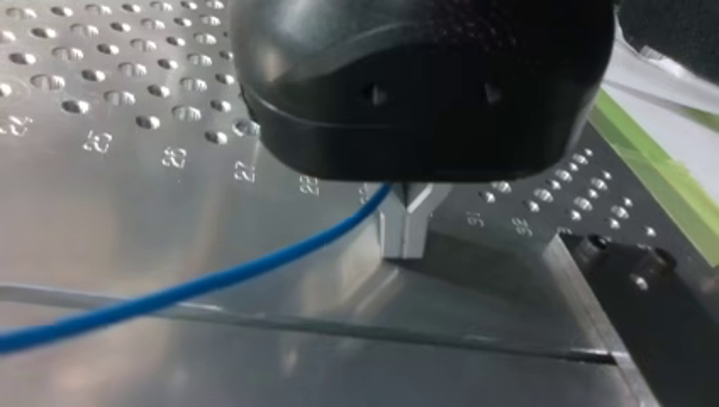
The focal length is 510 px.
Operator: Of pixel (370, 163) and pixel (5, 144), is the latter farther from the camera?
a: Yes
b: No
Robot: a
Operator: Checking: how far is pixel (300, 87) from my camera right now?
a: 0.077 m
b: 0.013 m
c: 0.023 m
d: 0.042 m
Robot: a
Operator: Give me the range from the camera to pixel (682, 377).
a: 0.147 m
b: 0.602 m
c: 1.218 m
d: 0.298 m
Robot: a
